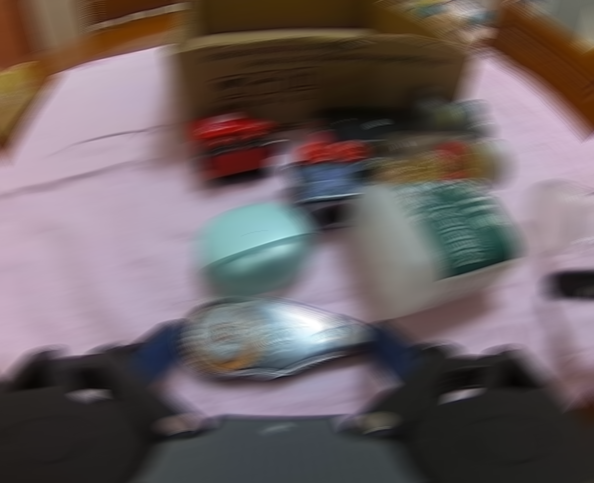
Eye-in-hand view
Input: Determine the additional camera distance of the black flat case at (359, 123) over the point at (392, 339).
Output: The distance from the camera to the black flat case at (359, 123) exceeds that to the point at (392, 339) by 10.7 cm.
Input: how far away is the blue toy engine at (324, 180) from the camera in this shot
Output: The blue toy engine at (324, 180) is at a depth of 17.8 cm.
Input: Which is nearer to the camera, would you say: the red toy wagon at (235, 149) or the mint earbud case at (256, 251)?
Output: Of the red toy wagon at (235, 149) and the mint earbud case at (256, 251), the camera is closer to the mint earbud case.
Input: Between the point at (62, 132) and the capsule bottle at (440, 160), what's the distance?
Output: distance from the point at (62, 132) to the capsule bottle at (440, 160) is roughly 32.4 cm
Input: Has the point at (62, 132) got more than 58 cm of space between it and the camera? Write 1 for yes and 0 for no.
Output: 0
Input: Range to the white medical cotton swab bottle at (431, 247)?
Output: In this image, the depth of the white medical cotton swab bottle at (431, 247) is roughly 13.7 cm.
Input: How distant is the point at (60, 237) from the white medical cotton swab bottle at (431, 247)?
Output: Taking depth into account, the white medical cotton swab bottle at (431, 247) and the point at (60, 237) are 21.7 cm apart.
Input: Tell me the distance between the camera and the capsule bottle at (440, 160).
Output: The distance from the camera to the capsule bottle at (440, 160) comes out to 18.0 cm.
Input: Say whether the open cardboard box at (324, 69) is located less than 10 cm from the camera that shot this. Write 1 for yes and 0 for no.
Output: 0
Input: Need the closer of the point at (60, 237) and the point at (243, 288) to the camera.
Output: Comparing how far the point at (60, 237) and the point at (243, 288) are from the camera, the nearer is the point at (243, 288).
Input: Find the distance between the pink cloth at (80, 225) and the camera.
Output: Looking through the camera, the pink cloth at (80, 225) is about 18.4 cm away.
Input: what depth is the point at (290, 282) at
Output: The distance from the camera to the point at (290, 282) is 16.3 cm.
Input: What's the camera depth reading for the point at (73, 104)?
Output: The z-distance from the camera to the point at (73, 104) is 28.1 cm.
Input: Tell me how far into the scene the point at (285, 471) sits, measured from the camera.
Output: The distance between the lens and the point at (285, 471) is 4.6 cm.
